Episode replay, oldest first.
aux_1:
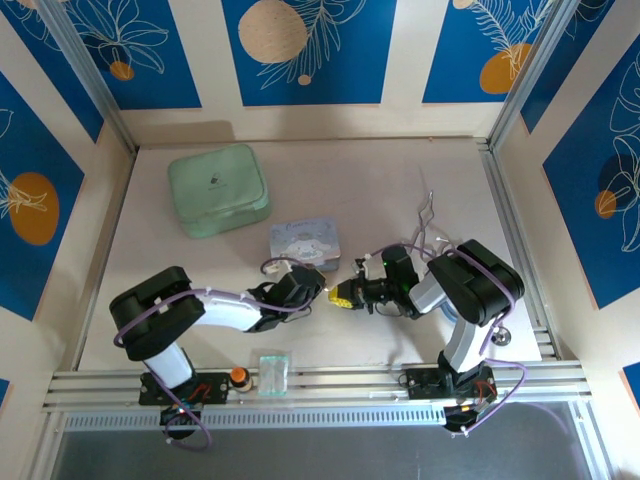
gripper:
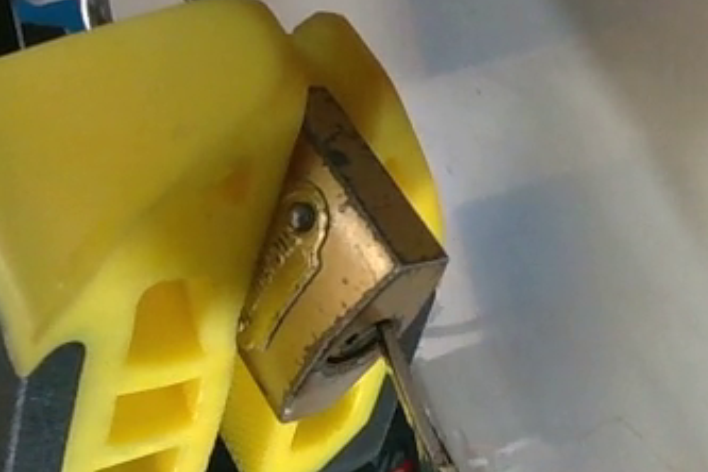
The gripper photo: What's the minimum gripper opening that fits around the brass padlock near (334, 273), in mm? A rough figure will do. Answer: 19
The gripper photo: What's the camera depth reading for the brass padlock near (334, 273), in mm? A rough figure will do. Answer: 85
